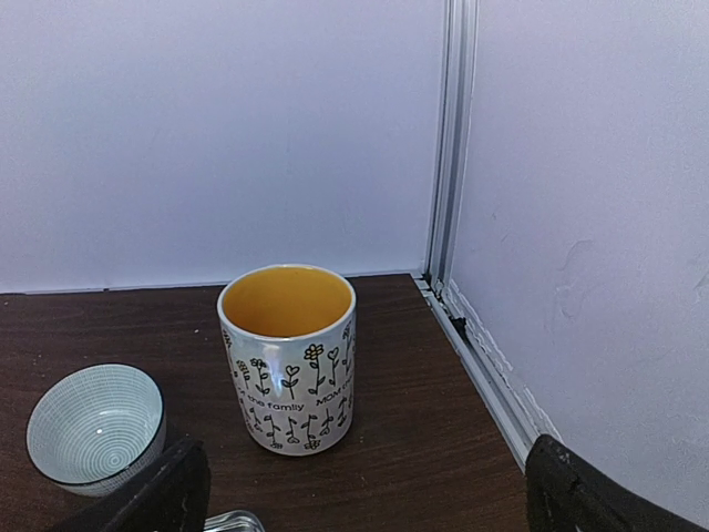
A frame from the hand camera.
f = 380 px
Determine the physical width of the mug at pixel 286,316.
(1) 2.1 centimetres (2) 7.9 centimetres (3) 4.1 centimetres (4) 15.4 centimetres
2
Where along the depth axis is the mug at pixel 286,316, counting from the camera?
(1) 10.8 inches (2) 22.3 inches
1
